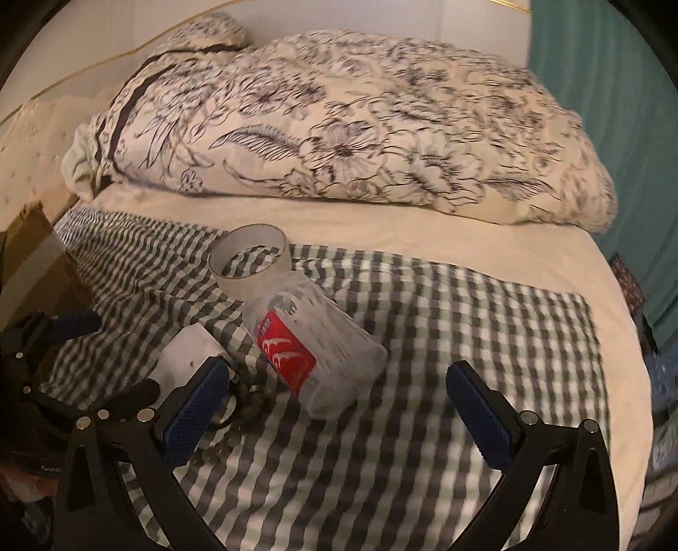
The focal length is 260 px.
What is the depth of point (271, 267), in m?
0.224
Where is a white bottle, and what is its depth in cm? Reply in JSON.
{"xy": [328, 360], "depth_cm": 13.0}
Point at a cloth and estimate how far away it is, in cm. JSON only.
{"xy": [396, 475], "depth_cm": 13.3}
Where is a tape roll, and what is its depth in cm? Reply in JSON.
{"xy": [250, 236], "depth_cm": 27.1}
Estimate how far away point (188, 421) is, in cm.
6.8
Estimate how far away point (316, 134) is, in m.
0.286
